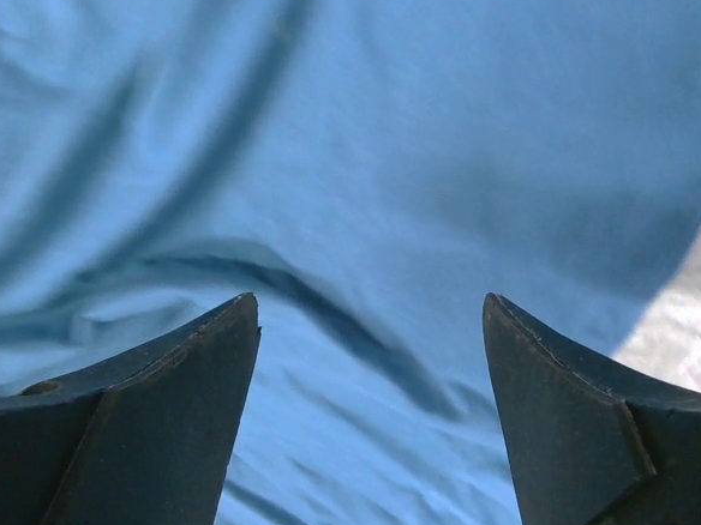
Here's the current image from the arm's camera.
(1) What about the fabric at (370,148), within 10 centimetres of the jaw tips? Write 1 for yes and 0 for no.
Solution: 1
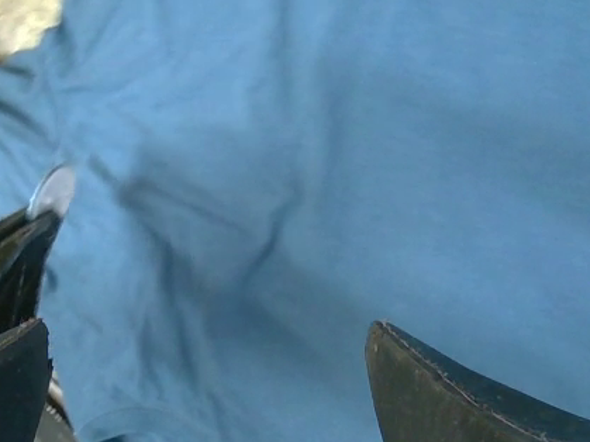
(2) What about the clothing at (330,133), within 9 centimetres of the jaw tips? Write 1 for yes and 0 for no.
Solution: 0
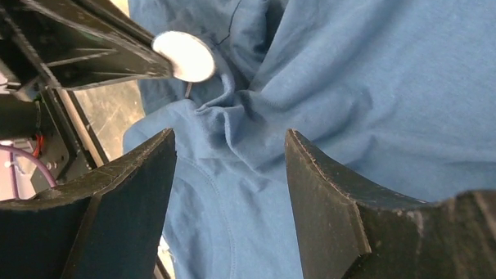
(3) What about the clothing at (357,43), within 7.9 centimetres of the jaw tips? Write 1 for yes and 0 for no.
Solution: 0
